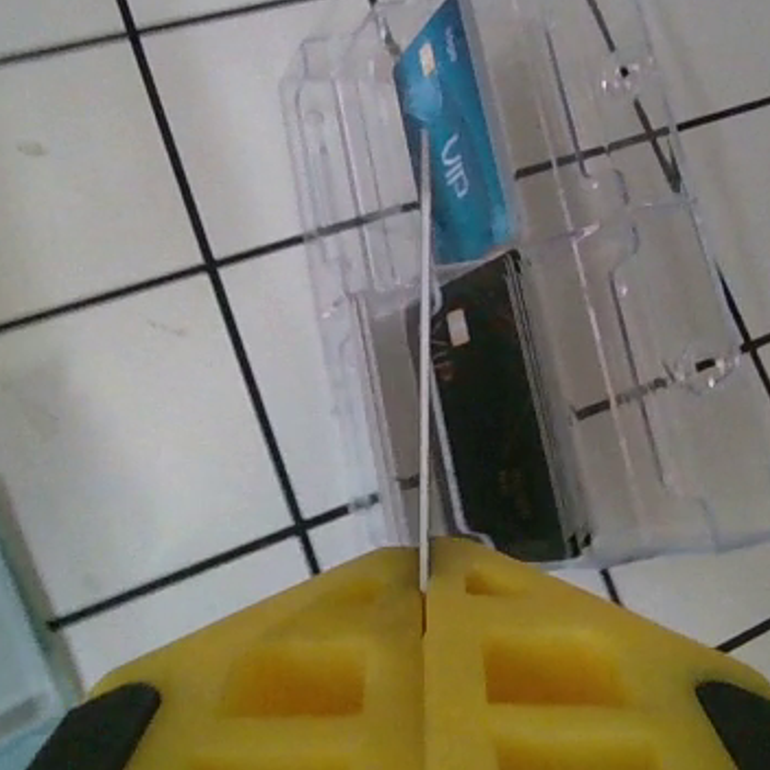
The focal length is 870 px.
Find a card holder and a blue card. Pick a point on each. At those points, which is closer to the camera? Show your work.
Card holder: at (593, 274), depth ≈ 35.4 cm
Blue card: at (456, 143), depth ≈ 29.3 cm
Compare the depths: 29.3 < 35.4
Closer: blue card
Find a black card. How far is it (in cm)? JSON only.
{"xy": [499, 416], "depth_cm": 26.6}
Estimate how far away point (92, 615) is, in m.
0.28
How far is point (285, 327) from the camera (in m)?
0.32
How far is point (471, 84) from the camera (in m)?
0.28
